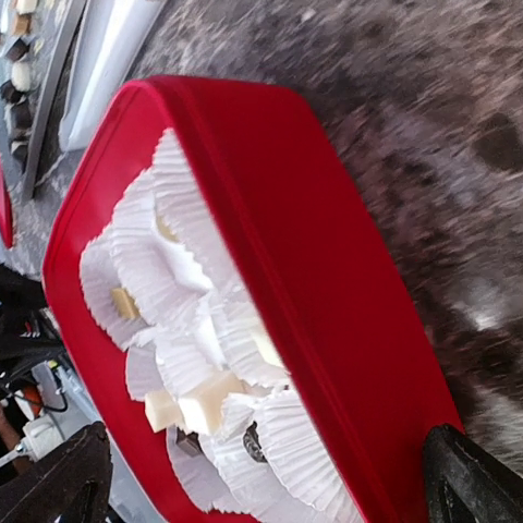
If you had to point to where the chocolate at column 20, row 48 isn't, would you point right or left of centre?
Right.
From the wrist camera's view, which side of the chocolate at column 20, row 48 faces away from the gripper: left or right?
Left.
